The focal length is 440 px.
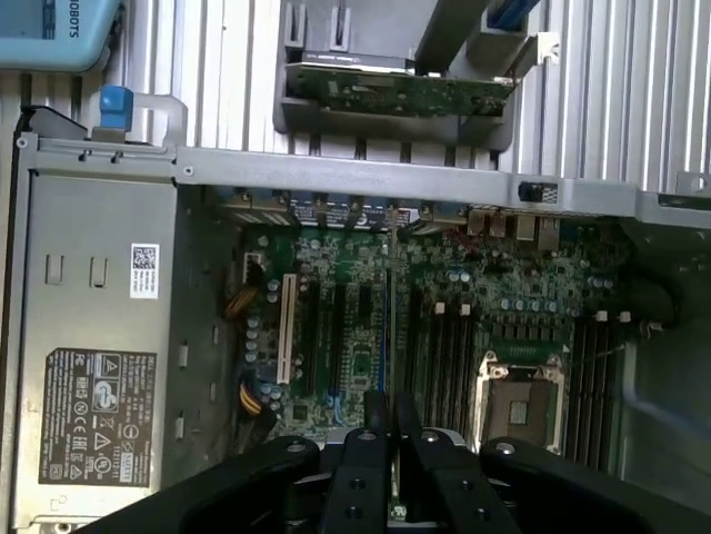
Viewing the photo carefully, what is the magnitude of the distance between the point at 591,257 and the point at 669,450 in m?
0.156

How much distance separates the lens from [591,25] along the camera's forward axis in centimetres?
39.2

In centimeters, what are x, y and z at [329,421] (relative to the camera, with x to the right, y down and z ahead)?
(-2.1, 12.2, 35.9)

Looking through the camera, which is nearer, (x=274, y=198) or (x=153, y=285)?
(x=153, y=285)

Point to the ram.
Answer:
(392, 324)

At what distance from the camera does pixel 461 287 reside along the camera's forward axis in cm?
36.3

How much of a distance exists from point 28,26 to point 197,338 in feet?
0.921

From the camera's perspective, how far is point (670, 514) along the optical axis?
0.246 feet

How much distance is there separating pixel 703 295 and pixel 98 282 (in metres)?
0.377

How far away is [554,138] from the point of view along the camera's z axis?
390 millimetres

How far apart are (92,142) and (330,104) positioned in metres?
0.191

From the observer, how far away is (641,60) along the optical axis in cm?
39.6

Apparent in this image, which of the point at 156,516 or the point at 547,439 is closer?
the point at 156,516

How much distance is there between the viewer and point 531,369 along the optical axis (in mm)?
366

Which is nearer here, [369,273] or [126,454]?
[126,454]

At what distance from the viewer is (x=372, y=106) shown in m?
0.343

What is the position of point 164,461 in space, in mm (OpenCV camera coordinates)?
(-93, 93, 213)

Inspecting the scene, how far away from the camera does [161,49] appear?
36.6 centimetres
